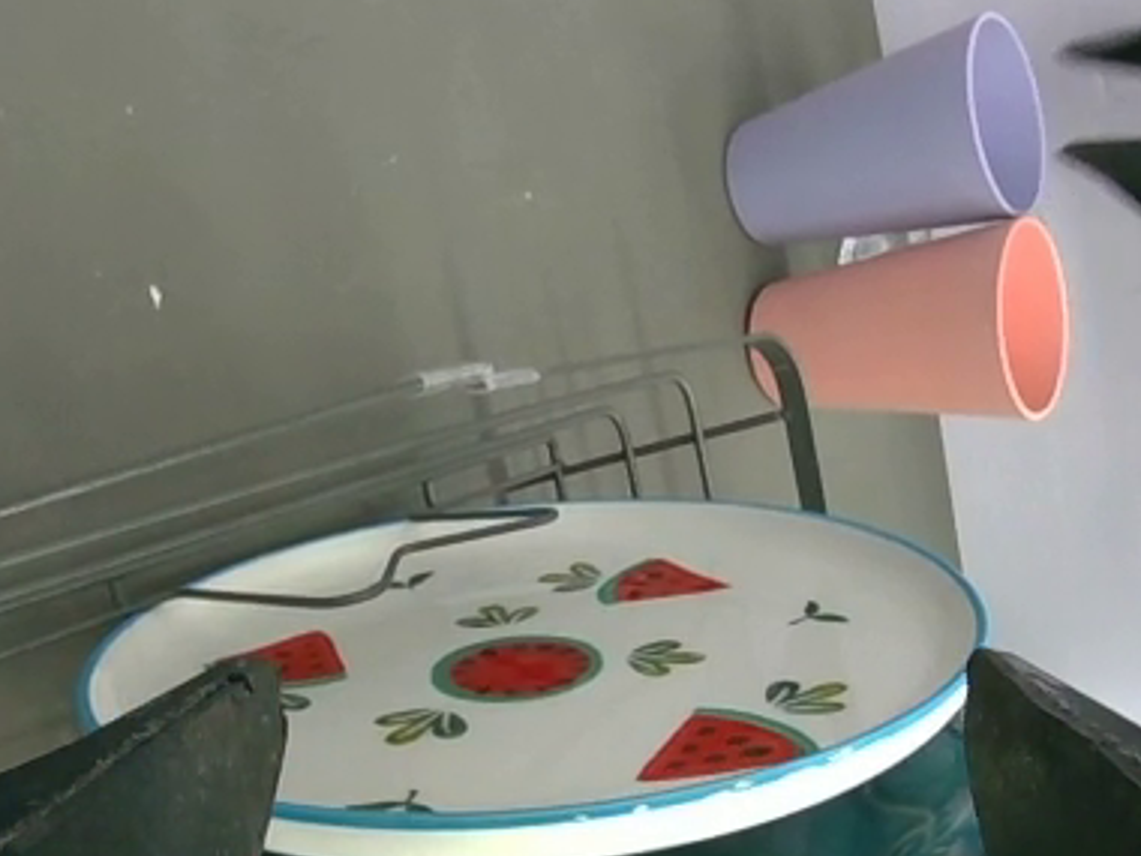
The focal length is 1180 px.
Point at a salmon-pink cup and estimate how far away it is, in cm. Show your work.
Pixel: (950, 325)
Edge pixels: (894, 252), (934, 413)
Size in the image = √((934 − 894)² + (413 − 252)²) = 166 px
Physical size ≈ 7.2 cm
Distance from the camera = focal length × physical size ÷ size in the image = 1180 × 7.2 ÷ 166 = 51.2 cm
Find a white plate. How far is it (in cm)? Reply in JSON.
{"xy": [611, 680], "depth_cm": 26.8}
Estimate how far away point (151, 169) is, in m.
0.329
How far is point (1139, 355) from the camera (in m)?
0.697
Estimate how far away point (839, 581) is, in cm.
30.4
